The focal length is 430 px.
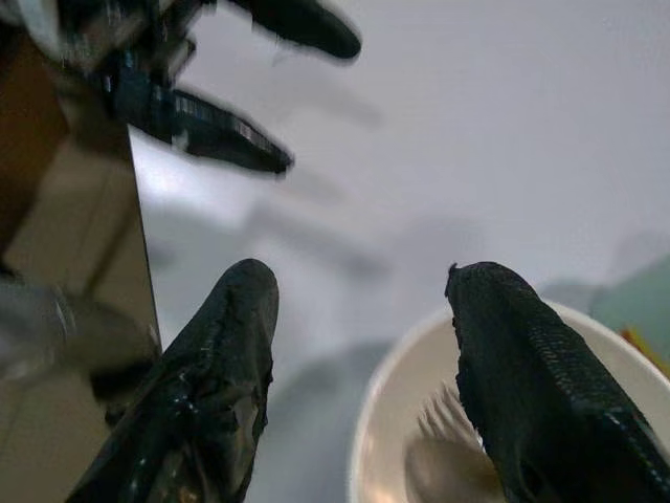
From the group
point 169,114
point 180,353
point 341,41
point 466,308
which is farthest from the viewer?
point 341,41

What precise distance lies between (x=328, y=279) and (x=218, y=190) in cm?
9.4

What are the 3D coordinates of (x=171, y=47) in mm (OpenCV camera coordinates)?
(-75, -91, 194)

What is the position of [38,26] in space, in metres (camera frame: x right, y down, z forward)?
(-0.116, -0.085, 0.166)

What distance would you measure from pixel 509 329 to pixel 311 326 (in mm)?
182

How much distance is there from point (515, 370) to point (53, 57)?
7.53 inches

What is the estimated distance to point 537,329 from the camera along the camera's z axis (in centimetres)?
6.7

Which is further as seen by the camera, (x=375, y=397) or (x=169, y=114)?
(x=375, y=397)

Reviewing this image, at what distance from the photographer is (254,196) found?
28.0cm

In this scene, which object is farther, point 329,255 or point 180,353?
point 329,255

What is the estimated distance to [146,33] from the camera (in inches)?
7.00

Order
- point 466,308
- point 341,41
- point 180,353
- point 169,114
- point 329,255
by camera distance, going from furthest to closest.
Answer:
point 329,255 > point 341,41 > point 169,114 > point 466,308 > point 180,353

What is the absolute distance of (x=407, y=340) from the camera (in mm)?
232

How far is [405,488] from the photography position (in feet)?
0.671

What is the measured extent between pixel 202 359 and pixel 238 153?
133 millimetres

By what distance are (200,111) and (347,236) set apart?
0.433ft

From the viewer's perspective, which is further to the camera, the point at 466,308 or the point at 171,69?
the point at 171,69

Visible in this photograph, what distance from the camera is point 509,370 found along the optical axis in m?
0.068

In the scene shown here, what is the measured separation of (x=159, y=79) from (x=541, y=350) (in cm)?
19.7

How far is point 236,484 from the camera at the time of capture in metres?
0.064

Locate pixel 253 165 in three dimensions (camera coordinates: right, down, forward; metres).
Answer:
(-0.036, -0.036, 0.187)

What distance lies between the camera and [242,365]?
6.8 cm

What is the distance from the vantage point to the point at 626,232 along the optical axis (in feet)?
1.026
